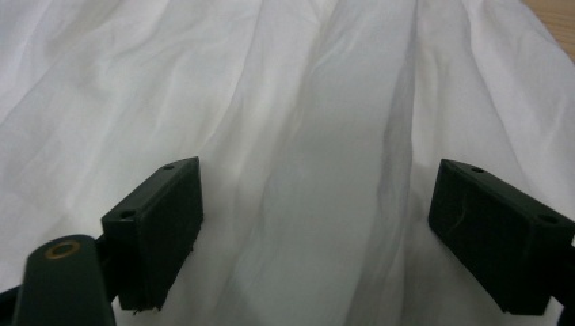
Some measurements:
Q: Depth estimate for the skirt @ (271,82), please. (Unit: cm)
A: 15 centimetres.
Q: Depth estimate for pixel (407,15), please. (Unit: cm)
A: 17 centimetres.
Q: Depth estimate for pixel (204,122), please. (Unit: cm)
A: 15 centimetres.
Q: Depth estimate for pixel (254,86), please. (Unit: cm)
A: 15 centimetres.
